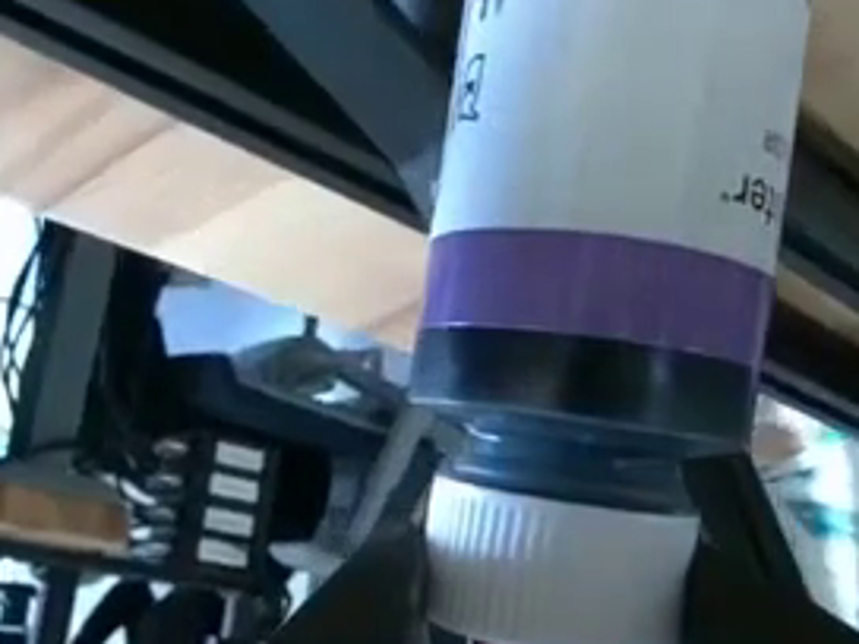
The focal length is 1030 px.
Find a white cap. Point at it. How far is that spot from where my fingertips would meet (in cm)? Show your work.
Where the fingertips would meet: at (578, 584), depth ≈ 11.0 cm
White cap: at (554, 569), depth ≈ 9.5 cm
Forward = object depth - fingertip depth = 9.5 - 11.0 = -1.5 cm
Right of the fingertips ≈ -0.4 cm
Down from the fingertips ≈ -0.4 cm
Straight-line distance = √(forward² + right² + down²) = √((-1.5)² + (-0.4)² + (-0.4)²) = 1.6 cm
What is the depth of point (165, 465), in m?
1.295
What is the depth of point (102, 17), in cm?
15.6
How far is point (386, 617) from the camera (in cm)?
8.4
